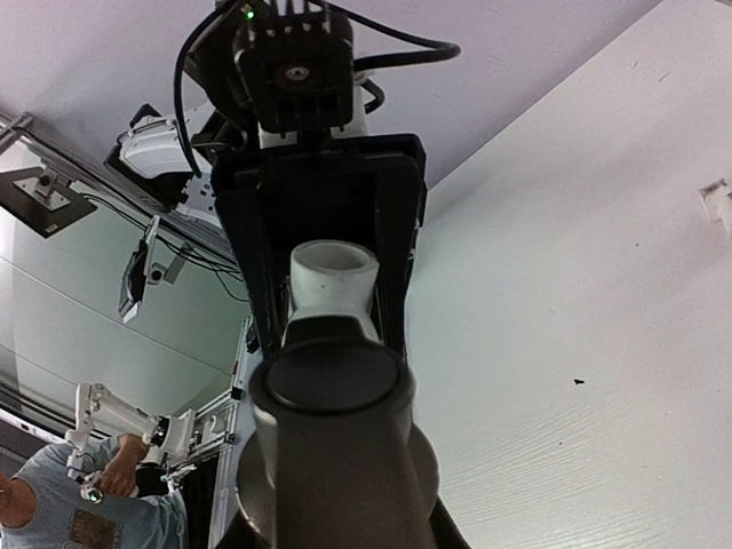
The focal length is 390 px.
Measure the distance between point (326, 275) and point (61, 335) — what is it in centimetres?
229.7

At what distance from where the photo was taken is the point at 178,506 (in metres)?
0.96

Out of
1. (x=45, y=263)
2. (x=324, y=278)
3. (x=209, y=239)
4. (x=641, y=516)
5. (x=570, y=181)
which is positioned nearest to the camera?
(x=324, y=278)

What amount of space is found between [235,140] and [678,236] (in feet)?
1.34

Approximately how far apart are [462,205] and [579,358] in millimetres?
330

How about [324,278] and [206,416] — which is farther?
[206,416]

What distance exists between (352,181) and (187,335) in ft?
5.73

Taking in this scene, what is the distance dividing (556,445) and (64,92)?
913 mm

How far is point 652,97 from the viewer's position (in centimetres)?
37.6

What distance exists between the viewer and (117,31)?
476mm

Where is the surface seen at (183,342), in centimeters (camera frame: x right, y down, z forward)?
(-82.6, 31.8, 173.0)

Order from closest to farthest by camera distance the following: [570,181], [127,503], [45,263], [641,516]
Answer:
[641,516]
[570,181]
[127,503]
[45,263]

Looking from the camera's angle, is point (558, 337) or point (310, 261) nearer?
point (310, 261)

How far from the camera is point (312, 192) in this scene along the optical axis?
0.16m

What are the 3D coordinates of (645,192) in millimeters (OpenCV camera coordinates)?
(316, -91, 347)

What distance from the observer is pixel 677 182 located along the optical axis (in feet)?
1.03

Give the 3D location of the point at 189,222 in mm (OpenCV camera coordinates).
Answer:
(-359, -113, 786)

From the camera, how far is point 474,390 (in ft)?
1.39

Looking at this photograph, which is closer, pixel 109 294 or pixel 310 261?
pixel 310 261

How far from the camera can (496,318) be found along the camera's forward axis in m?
0.45

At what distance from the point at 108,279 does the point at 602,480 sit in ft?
5.63

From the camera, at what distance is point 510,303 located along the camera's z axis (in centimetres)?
44.0

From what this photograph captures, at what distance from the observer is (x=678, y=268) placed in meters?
0.29
